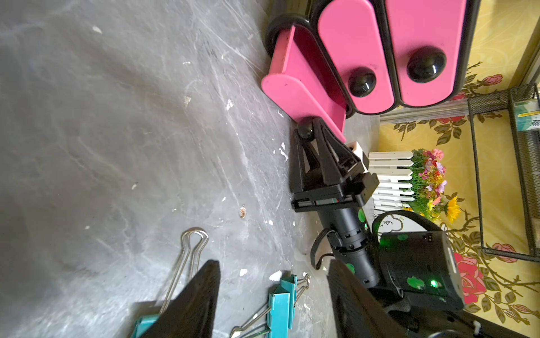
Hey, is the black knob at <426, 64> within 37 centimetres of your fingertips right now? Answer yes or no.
yes
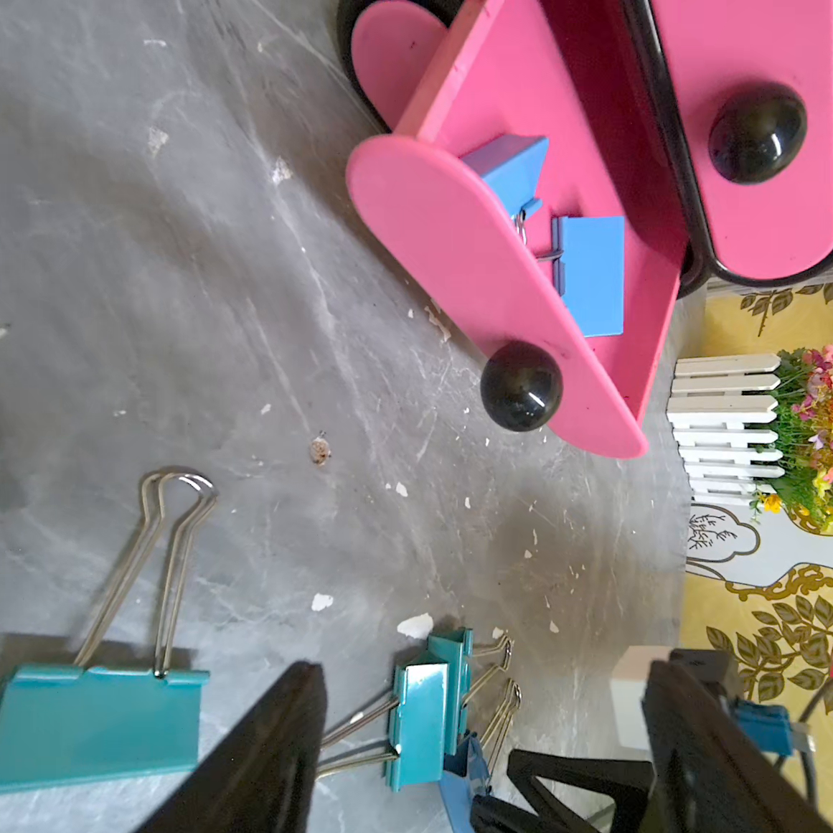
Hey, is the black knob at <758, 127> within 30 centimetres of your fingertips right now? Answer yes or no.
yes
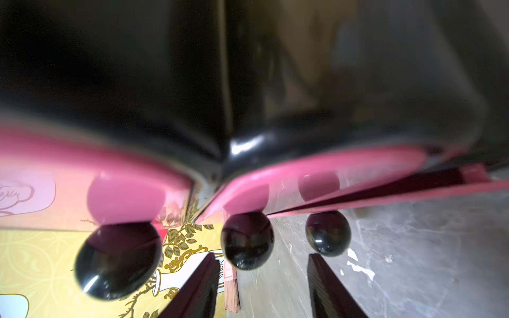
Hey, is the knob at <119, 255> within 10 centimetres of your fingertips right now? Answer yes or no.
yes
